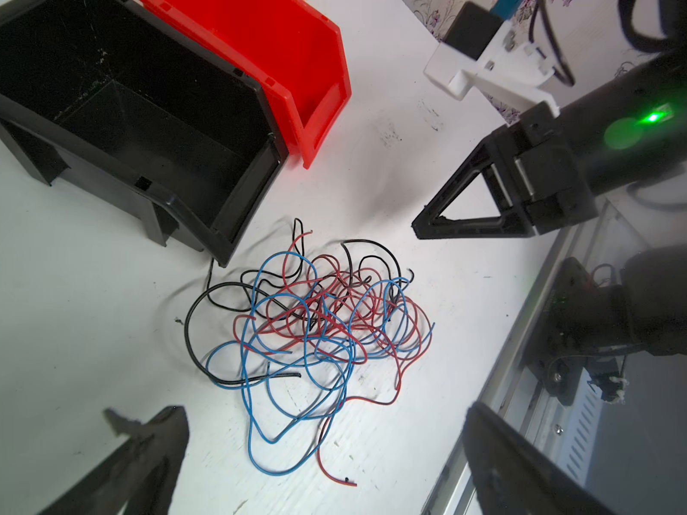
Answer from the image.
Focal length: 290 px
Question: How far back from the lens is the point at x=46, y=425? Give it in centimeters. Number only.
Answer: 16.4

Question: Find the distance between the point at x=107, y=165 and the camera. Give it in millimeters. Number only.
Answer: 152

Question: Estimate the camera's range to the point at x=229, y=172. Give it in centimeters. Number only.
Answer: 26.4

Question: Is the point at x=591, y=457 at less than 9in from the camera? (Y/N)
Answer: N

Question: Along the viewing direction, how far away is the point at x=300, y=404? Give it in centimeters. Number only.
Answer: 23.0

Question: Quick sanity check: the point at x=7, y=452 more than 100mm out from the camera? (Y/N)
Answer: Y

